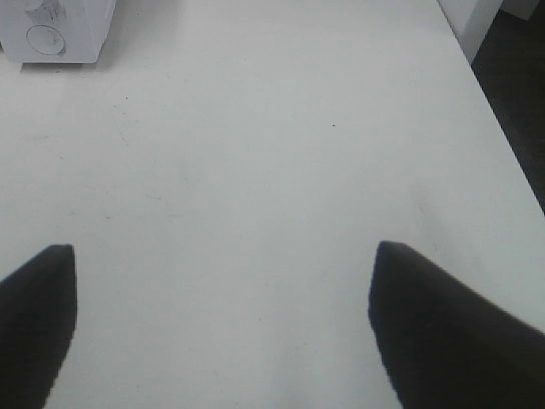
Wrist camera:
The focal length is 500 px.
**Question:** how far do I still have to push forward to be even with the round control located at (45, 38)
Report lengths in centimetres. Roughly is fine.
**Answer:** Roughly 40 centimetres ahead of the tips.

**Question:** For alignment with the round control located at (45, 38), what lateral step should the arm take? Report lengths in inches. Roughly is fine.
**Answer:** Maybe 7 inches to the left.

